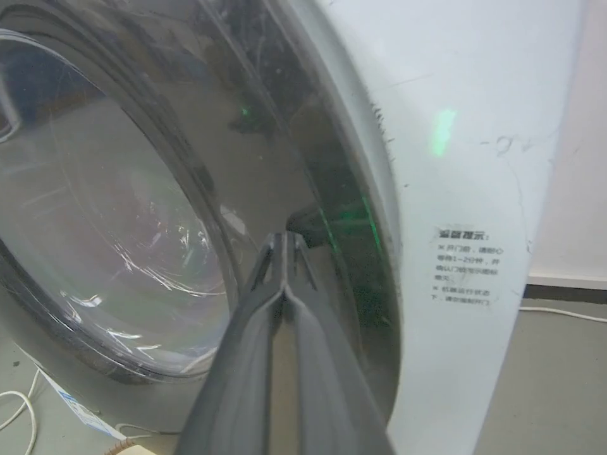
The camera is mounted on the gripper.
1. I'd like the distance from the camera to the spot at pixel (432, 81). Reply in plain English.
13.1 cm, roughly.
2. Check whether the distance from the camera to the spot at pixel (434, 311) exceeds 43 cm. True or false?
False
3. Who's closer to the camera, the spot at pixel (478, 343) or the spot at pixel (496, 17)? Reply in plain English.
Looks like the spot at pixel (496, 17).
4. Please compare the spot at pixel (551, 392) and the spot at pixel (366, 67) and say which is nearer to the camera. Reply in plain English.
The nearer one is the spot at pixel (366, 67).
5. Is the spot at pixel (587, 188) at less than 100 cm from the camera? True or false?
True
